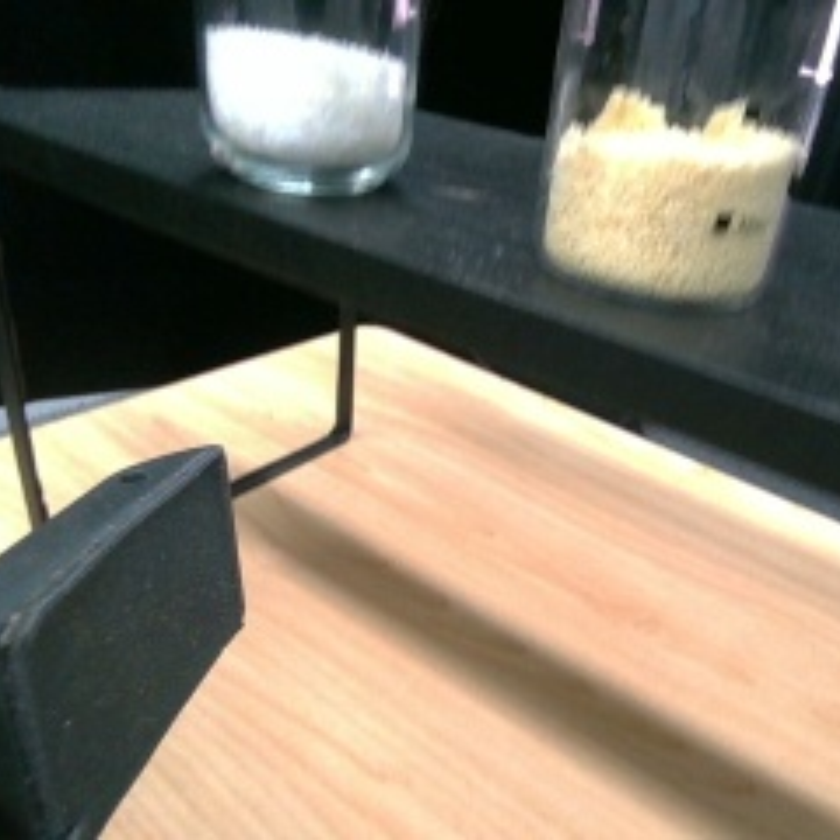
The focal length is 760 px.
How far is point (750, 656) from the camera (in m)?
0.381
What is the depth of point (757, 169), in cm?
15.4
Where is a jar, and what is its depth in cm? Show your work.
Location: (306, 61)
Opposite edges: (204, 98), (411, 98)
Size in pixels = 411 − 204 = 207 px
True size ≈ 5.5 cm
Depth = focal length × true size ÷ size in pixels = 760 × 5.5 ÷ 207 = 20.2 cm
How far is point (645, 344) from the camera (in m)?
0.146
